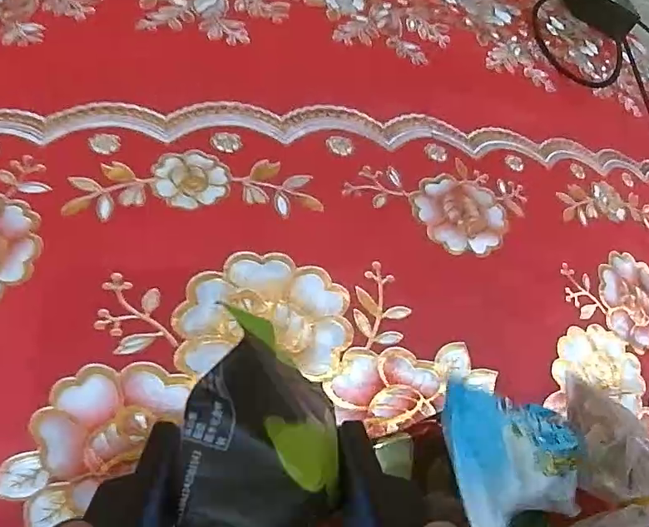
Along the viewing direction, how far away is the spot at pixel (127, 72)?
The camera is 20.4 centimetres from the spot at pixel (127, 72).
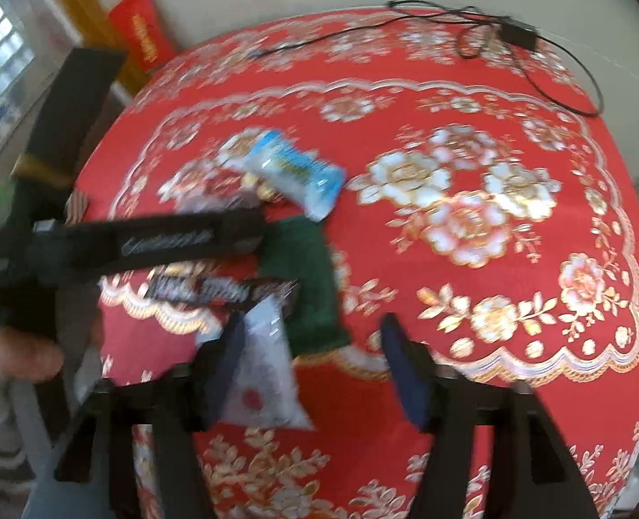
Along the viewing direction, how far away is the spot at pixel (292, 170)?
The camera is 17.7 centimetres from the spot at pixel (292, 170).
